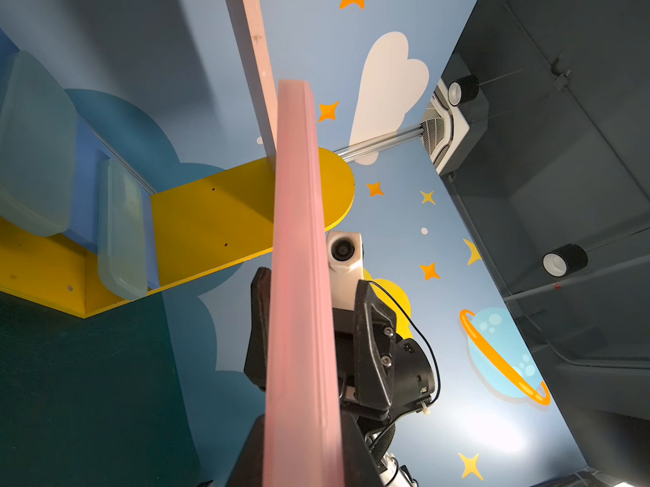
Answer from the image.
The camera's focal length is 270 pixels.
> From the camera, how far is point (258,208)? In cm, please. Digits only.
51.8
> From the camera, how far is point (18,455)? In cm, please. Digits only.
28.4
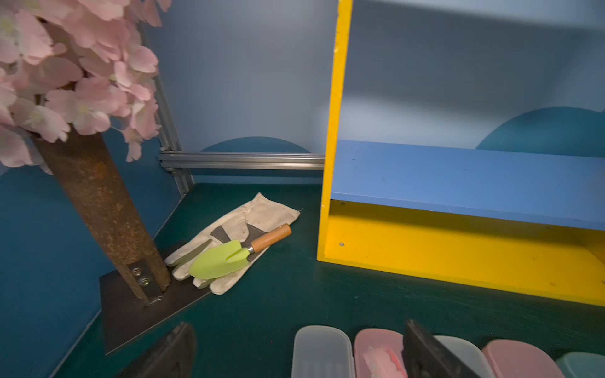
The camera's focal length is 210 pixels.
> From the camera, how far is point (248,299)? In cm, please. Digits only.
33.6
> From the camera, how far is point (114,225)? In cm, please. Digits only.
23.7
